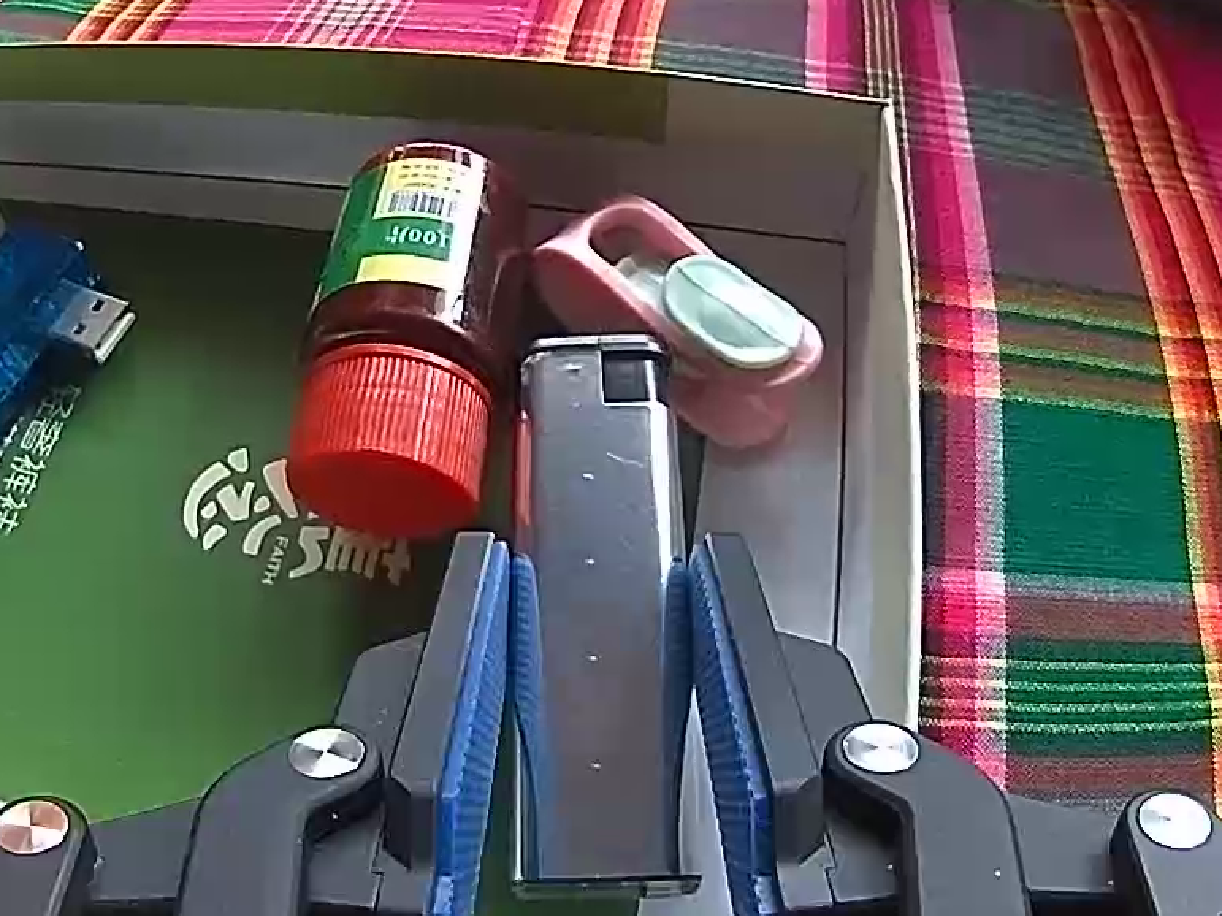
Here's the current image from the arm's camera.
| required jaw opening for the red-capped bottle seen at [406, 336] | 2.8 cm |
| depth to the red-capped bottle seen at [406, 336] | 13.3 cm |
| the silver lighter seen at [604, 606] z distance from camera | 11.5 cm |
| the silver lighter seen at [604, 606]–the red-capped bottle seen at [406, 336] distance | 4.6 cm |
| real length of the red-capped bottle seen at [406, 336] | 6.2 cm |
